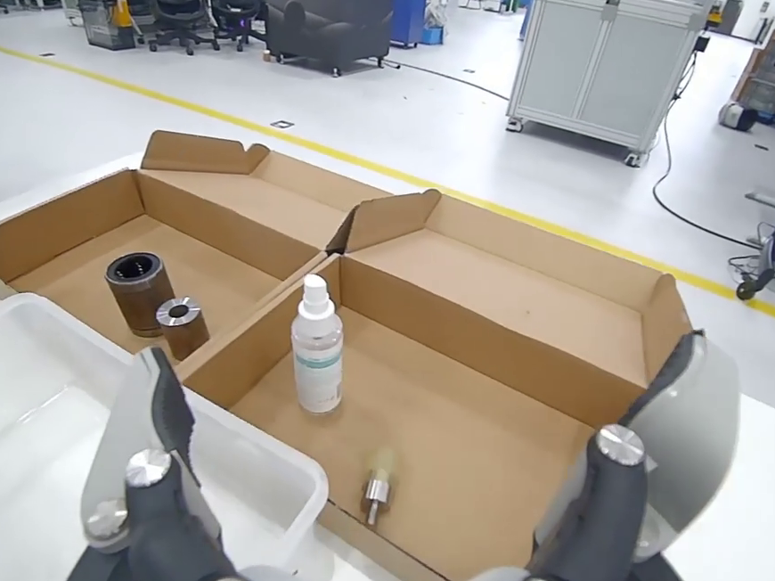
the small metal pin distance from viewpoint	12.6 inches
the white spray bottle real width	1.5 inches
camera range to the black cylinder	15.4 inches
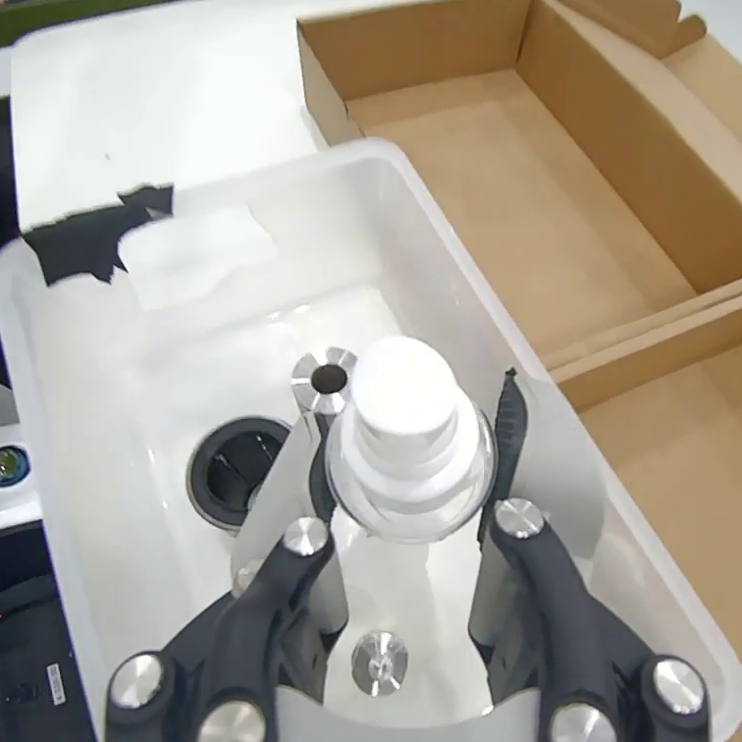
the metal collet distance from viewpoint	9.3 inches
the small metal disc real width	1.1 inches
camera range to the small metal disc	9.3 inches
